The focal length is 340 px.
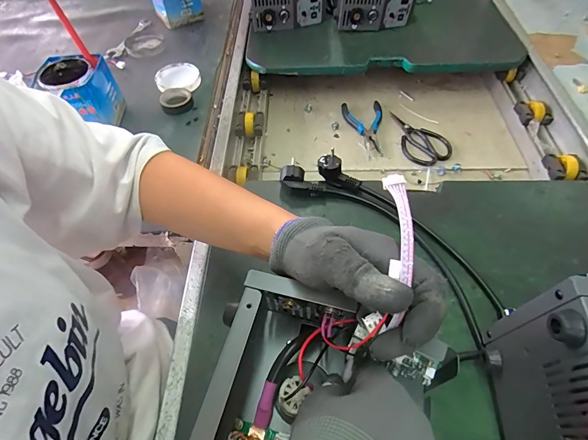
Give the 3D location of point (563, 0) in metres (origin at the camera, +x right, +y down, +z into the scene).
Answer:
(0.614, -0.501, 0.783)

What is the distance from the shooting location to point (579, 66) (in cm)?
70.6

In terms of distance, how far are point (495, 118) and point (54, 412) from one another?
2.841ft

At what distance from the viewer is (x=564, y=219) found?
1.633 ft

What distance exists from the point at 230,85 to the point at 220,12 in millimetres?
313

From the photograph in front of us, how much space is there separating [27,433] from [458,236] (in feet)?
1.622

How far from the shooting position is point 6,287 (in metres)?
0.221

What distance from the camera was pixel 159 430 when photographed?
35.7cm

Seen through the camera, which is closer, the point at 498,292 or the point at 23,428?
the point at 23,428

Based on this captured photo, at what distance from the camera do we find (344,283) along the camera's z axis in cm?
23.1

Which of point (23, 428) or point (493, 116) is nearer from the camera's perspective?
point (23, 428)

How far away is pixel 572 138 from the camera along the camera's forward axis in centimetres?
61.1

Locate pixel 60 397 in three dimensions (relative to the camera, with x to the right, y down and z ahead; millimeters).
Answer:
(-164, 125, 241)

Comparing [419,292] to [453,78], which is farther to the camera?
[453,78]

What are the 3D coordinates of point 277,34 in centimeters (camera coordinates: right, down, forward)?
(-3.8, -42.8, 79.2)

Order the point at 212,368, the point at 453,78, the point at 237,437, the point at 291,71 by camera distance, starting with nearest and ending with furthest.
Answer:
the point at 237,437 → the point at 212,368 → the point at 291,71 → the point at 453,78

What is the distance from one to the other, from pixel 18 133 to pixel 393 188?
28.5 centimetres

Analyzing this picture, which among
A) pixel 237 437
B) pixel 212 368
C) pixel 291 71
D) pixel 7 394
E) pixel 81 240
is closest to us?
pixel 7 394

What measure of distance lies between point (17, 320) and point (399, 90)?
79.9 centimetres

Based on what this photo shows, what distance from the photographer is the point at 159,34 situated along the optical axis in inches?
31.74

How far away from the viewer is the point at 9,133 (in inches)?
9.87

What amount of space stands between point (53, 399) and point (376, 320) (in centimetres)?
22.7

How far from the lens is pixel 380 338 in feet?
0.769
